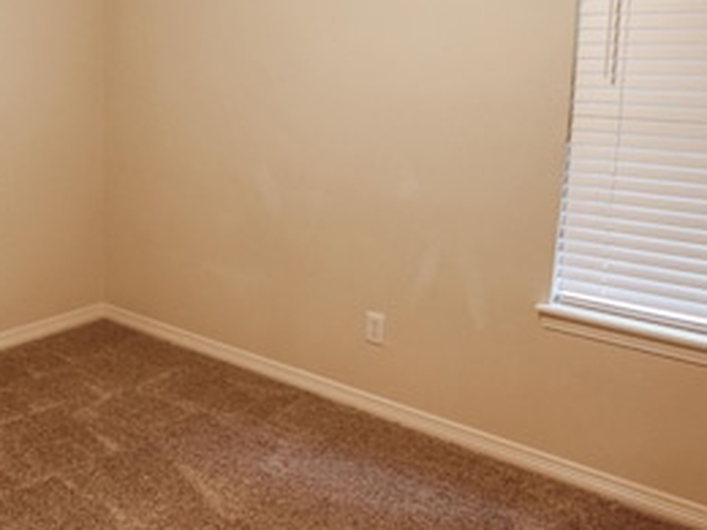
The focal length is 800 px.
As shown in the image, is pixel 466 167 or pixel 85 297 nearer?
pixel 466 167

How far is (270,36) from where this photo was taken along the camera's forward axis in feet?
10.3

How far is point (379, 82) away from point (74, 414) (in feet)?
5.51

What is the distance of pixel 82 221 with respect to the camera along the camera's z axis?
3764 millimetres

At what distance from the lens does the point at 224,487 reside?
2653 mm

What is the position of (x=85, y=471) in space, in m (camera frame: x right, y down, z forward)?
(-0.89, 0.68, 2.62)

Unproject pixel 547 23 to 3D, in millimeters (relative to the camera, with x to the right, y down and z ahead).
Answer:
(584, -765, 2652)

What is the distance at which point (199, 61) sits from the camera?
11.0 ft

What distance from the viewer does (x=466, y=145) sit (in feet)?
9.38

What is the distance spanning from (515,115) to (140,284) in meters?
1.96

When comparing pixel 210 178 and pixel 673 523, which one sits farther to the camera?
pixel 210 178

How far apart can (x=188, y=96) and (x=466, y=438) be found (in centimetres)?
174

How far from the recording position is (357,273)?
319 cm

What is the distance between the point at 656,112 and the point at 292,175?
1281mm

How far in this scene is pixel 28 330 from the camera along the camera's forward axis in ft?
11.8

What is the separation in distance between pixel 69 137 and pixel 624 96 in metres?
2.32

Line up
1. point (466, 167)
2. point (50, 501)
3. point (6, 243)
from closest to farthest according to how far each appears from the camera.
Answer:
point (50, 501) → point (466, 167) → point (6, 243)

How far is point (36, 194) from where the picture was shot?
350 centimetres

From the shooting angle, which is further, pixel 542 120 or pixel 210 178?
pixel 210 178

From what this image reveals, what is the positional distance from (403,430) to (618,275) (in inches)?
37.0

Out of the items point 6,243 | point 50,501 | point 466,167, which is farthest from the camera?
point 6,243

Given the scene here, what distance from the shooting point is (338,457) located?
2926 mm

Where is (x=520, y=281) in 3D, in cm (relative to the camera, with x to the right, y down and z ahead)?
(52, 4, 288)
